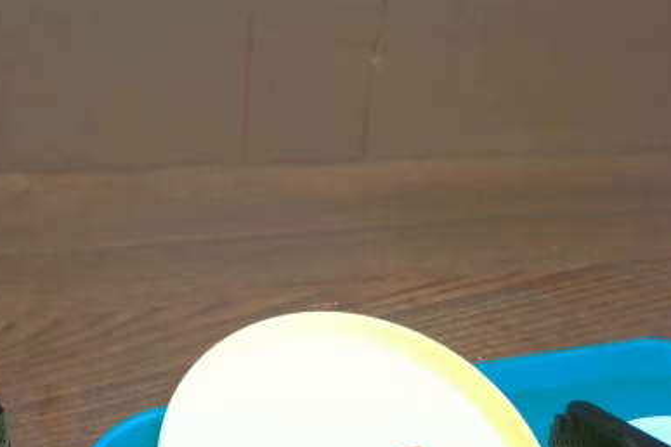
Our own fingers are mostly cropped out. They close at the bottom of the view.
Operator: What's the range from the camera to the tray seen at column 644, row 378 in millimeters? A rough figure will do.
Robot: about 370 millimeters
Operator: left/right + up/down from the tool axis to the plate seen at column 342, row 434
(in millimeters) A rough figure will do.
Robot: right 33 millimeters, down 157 millimeters
Operator: What's the along-axis gap between the gripper tips and the plate seen at column 342, row 434 in millimeters? A rough figure will do.
Robot: about 149 millimeters
